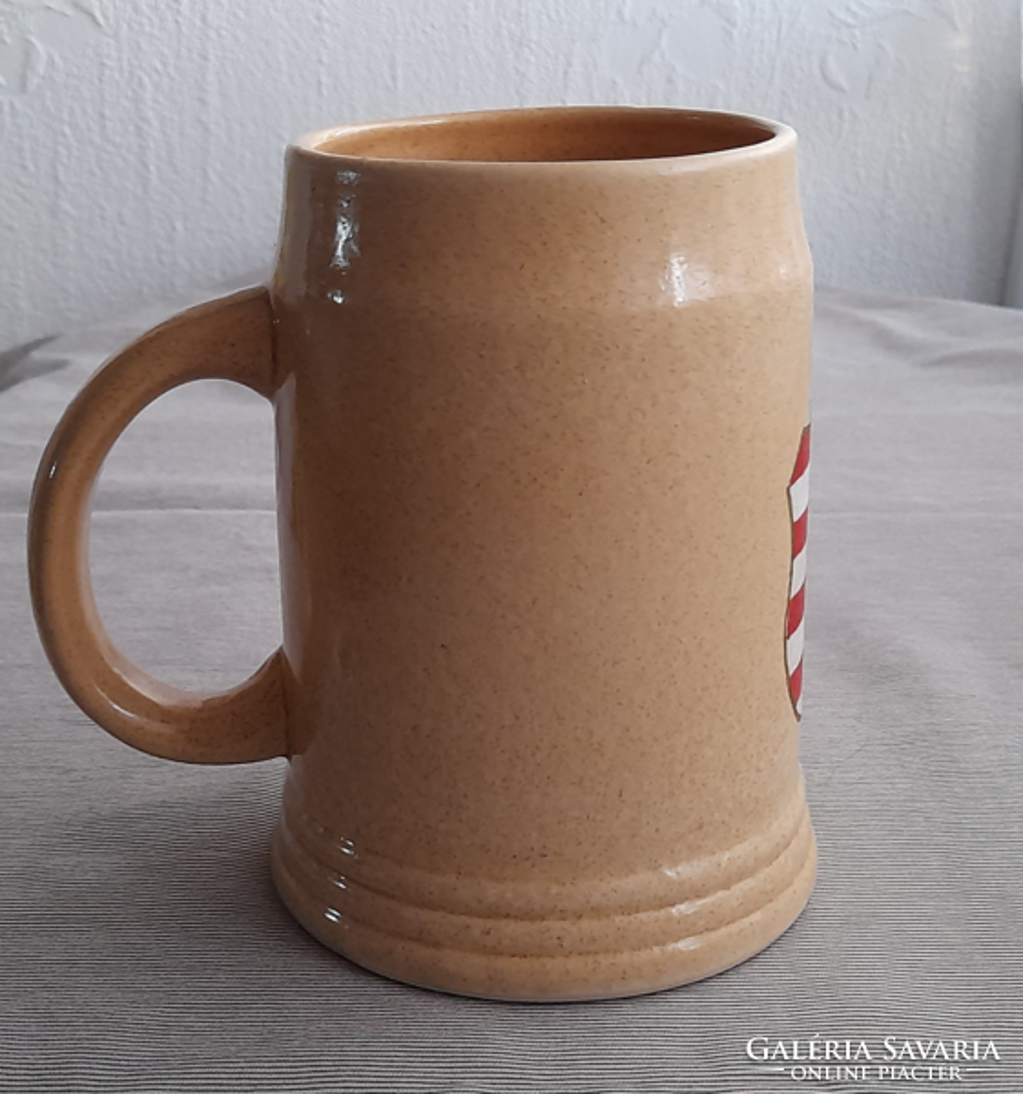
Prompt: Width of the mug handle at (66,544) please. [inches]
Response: 1.8 in

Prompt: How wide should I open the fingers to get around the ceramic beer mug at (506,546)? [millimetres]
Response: Something like 124 mm.

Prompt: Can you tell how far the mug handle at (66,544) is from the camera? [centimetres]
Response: Looks like 36.2 cm.

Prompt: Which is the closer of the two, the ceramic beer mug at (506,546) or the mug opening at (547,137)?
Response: Looks like the ceramic beer mug.

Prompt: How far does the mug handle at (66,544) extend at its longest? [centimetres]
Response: I'd guess 7.2 cm.

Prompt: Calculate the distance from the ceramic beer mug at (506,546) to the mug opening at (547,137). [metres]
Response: The distance is about 0.100 m.

